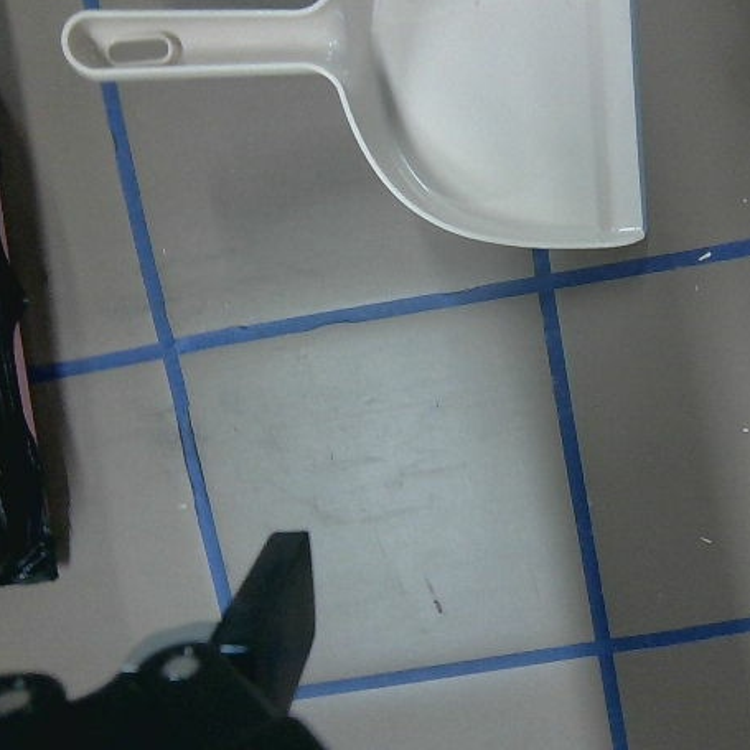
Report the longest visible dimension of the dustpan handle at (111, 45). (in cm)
About 13.2 cm, I think.

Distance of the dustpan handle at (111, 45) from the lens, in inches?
About 14.9 in from the camera.

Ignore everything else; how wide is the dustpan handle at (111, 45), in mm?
My estimate is 29 mm.

